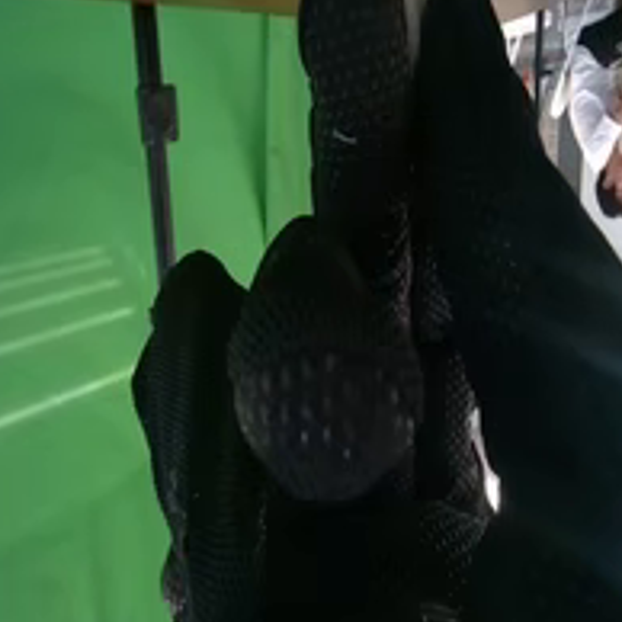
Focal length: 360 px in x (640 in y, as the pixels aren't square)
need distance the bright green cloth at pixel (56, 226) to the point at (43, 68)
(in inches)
approximately 9.1 in
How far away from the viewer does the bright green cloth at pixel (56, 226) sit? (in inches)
approximately 39.4 in
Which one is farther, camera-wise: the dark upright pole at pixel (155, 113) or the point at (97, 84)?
the point at (97, 84)
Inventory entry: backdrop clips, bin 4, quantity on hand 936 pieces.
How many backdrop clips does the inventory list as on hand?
936 pieces
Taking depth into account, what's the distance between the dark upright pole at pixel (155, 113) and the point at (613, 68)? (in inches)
approximately 107.4 in
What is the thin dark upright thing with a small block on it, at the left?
It looks like a pole, perhaps part of a stand, with a clamp or joint on it.
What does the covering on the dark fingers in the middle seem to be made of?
It seems to be made of a textured, mesh-like material.
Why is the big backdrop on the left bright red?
It isn't red; it's green.
